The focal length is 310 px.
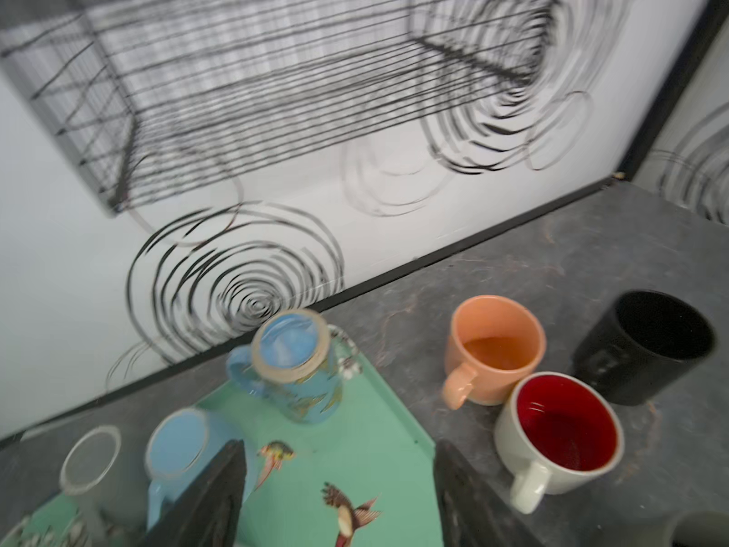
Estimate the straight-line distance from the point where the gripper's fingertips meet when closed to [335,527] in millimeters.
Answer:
279

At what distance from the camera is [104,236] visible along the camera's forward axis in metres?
0.33

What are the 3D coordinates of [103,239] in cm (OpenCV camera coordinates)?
(-30.4, -3.7, 33.0)

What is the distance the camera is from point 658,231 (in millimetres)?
540

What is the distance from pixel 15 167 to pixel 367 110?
362 mm

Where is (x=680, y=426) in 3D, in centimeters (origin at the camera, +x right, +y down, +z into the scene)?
(33.5, 15.3, 35.4)

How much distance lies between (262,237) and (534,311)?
0.40 metres

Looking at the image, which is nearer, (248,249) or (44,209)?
(44,209)

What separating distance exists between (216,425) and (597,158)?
758 mm

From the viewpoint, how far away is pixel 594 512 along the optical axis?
307 millimetres

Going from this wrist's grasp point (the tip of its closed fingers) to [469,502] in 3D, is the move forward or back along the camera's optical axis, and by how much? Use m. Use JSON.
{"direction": "back", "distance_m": 0.024}

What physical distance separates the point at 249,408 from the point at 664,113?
0.82 meters

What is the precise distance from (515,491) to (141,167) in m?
0.47

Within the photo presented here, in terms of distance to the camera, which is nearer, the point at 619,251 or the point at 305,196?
the point at 305,196

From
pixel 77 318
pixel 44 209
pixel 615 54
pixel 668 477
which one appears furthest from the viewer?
pixel 615 54

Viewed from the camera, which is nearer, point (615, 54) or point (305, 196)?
point (305, 196)

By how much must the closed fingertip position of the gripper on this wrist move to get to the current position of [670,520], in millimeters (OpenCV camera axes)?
(208, 99, 123)

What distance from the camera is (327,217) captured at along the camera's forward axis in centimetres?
44.6

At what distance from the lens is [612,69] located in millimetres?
507

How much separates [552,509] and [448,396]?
5.52 inches

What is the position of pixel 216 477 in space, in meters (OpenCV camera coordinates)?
(-0.036, 0.047, 0.071)

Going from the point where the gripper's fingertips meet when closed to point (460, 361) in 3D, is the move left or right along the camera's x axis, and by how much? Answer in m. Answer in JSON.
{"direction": "right", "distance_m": 0.108}

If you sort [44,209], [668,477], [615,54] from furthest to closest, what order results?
[615,54]
[668,477]
[44,209]

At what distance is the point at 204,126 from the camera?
311 millimetres

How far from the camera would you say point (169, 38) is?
9.94 inches

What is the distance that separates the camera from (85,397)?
0.42 metres

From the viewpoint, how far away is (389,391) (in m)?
0.37
